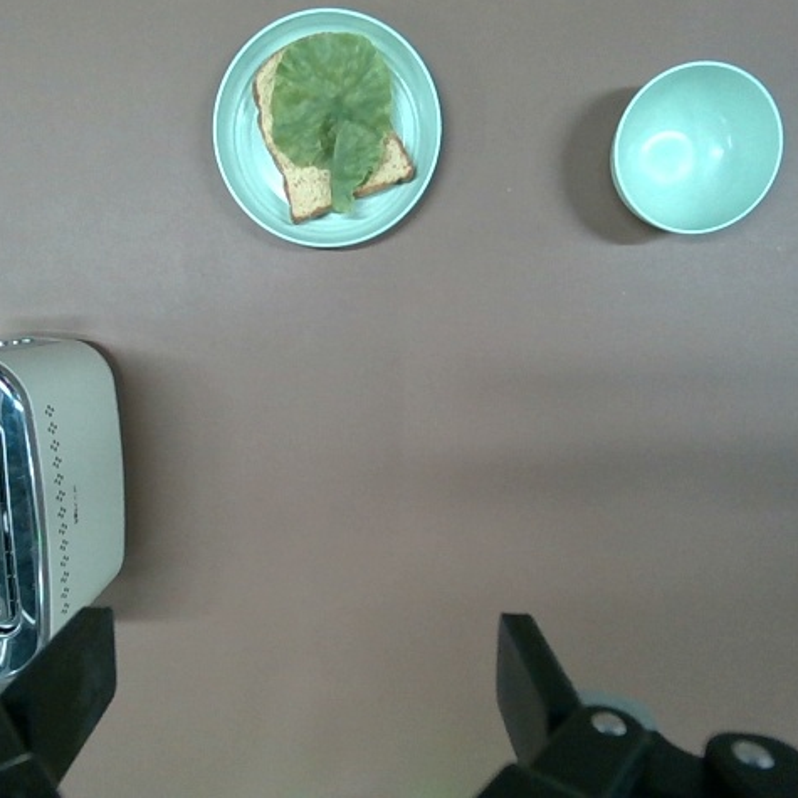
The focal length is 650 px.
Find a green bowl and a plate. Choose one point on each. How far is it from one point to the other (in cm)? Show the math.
Green bowl: pixel (696, 148), depth: about 56.5 cm
Plate: pixel (412, 106), depth: about 57.2 cm
Gap across the image: about 25.1 cm
Depth gap = 57.2 - 56.5 = 0.7 cm
Total distance = sqrt(gap across the image^2 + depth gap^2) = sqrt(25.1^2 + 0.7^2) = 25.1 cm
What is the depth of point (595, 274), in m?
0.599
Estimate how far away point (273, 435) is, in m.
0.633
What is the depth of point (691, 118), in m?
0.557
